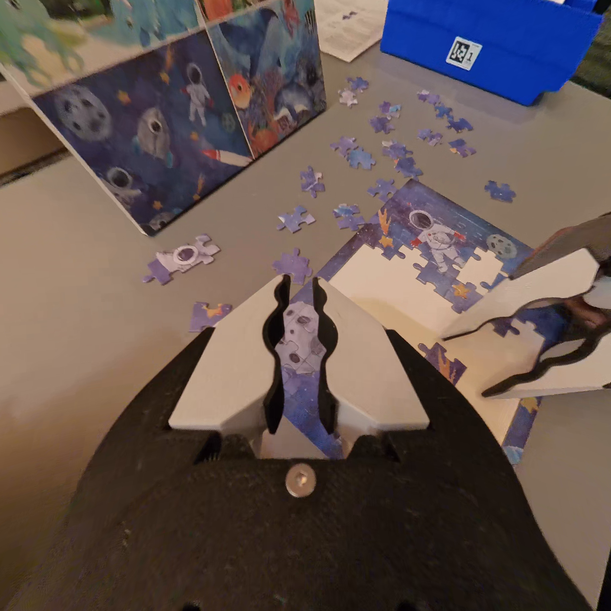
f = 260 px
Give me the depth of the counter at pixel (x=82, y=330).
0.206 m
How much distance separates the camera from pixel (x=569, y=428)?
0.207 m
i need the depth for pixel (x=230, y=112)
0.262 m
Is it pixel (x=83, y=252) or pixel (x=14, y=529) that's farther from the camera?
pixel (x=83, y=252)
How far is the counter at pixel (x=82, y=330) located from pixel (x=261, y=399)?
0.215 m
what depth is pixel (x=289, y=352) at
0.213 m
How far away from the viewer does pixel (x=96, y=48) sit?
0.176 m
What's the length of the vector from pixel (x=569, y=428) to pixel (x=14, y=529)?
0.393 m
